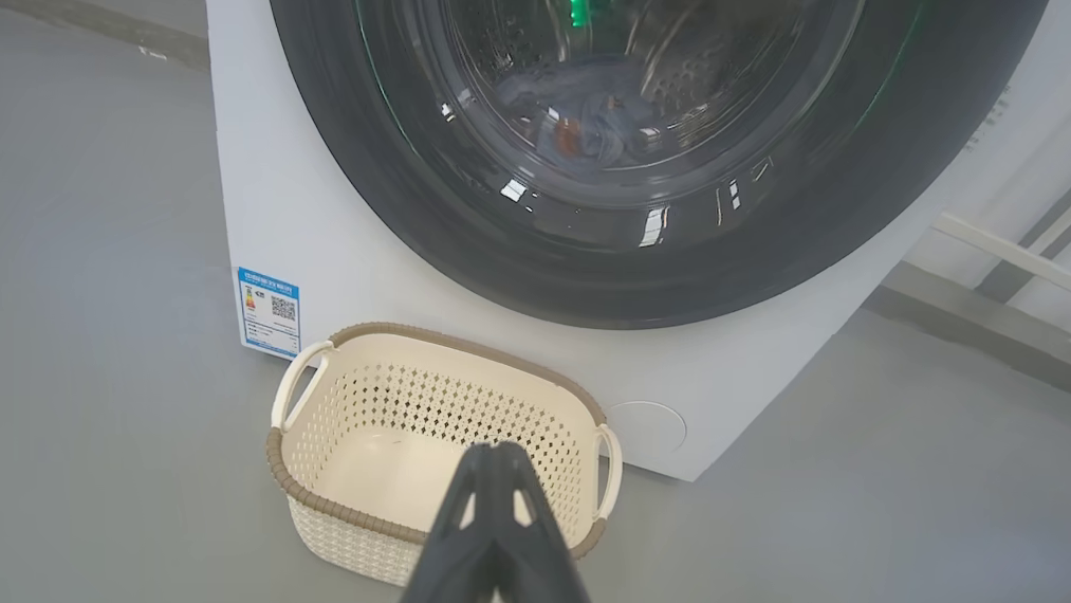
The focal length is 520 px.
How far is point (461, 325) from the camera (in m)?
0.526
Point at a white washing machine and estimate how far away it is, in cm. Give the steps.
Pixel: (615, 184)
Edge pixels: (228, 238), (918, 238)
Apparent size = 918 - 228 = 690 px
True size: about 60.4 cm
Depth = focal length * true size / apparent size = 520 * 60.4 / 690 = 45.5 cm
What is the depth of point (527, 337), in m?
0.526
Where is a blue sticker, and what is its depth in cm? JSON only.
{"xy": [268, 295], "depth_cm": 53.4}
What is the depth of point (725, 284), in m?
0.410
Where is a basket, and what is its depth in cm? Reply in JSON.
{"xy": [412, 394], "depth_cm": 56.4}
